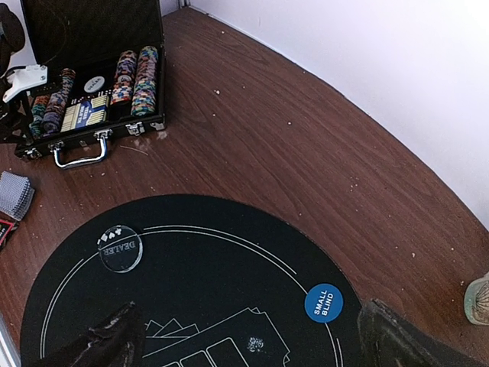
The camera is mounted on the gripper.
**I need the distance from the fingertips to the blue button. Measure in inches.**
9.0 inches.

